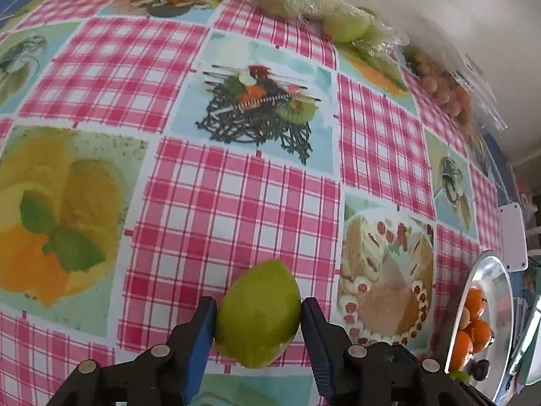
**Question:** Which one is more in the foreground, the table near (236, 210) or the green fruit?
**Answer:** green fruit

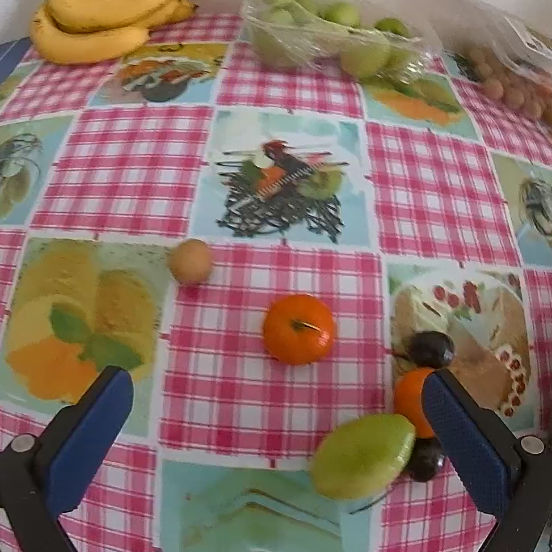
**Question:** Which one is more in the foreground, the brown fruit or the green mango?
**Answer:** green mango

